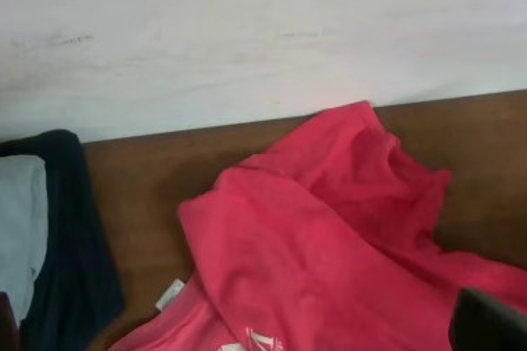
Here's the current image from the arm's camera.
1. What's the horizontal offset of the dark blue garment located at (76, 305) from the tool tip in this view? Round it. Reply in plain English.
It's 0.15 m to the left.
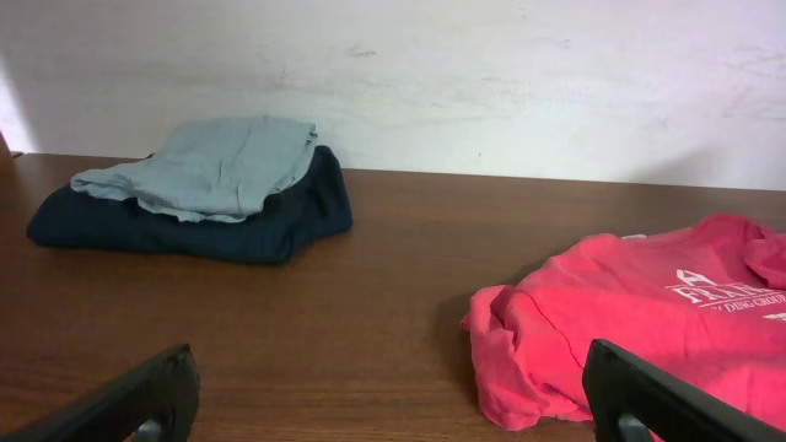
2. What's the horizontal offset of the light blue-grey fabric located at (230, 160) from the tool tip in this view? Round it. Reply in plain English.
It's 0.18 m to the left.
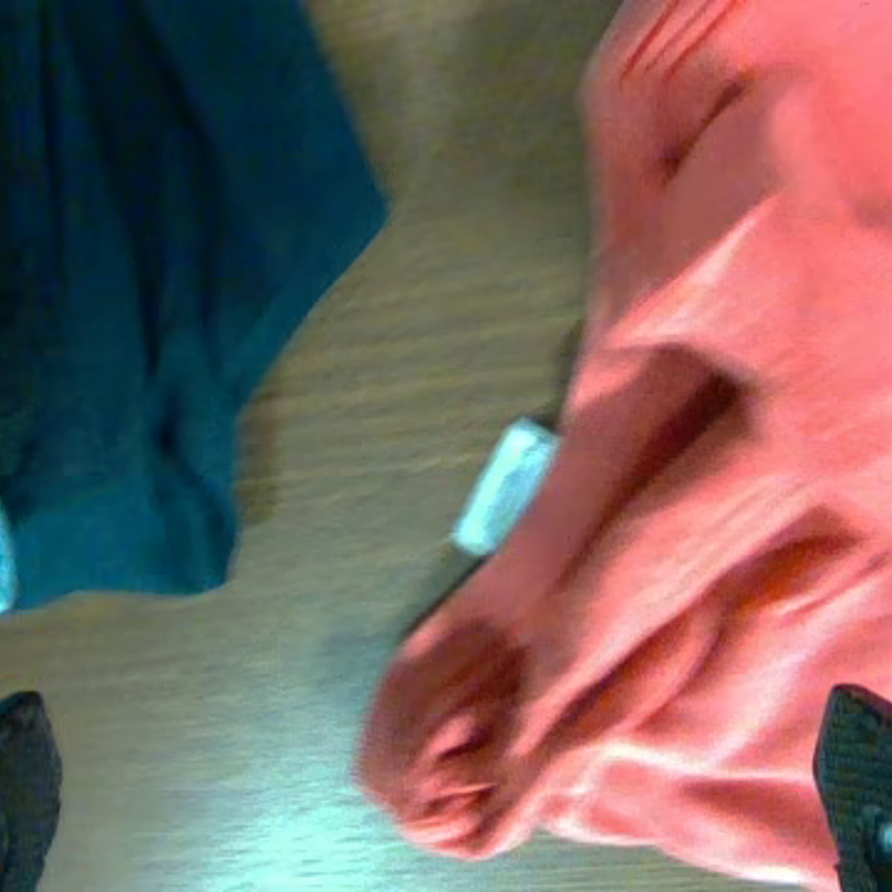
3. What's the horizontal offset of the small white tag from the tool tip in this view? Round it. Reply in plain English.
It's 0.02 m to the right.
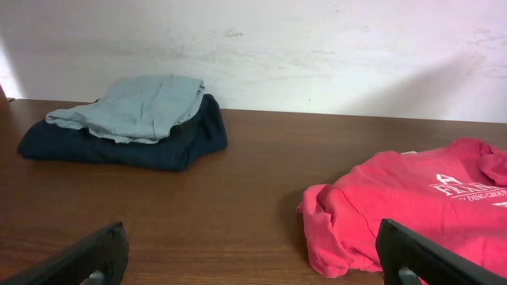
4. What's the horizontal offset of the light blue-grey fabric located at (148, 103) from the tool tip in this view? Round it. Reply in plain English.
It's 0.18 m to the left.
